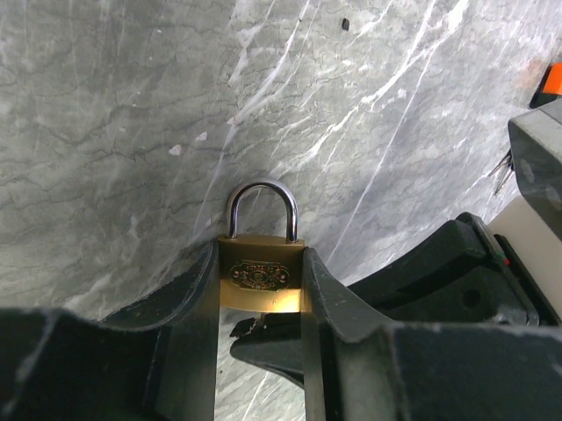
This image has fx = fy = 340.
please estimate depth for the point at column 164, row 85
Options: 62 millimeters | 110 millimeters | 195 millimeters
110 millimeters
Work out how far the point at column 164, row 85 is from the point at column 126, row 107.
14 millimeters
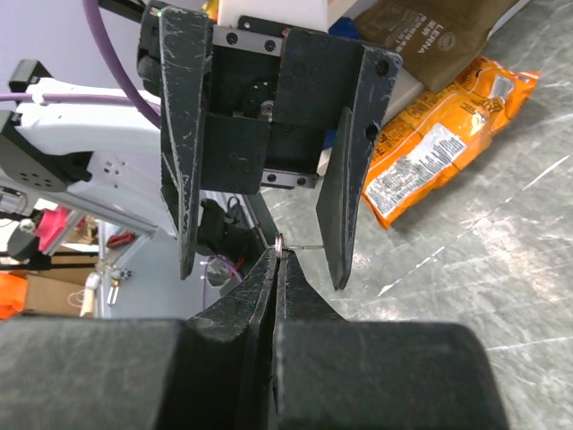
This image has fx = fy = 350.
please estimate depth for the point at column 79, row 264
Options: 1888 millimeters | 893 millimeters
1888 millimeters
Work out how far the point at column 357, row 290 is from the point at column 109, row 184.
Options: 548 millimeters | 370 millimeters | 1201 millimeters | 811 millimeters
370 millimeters
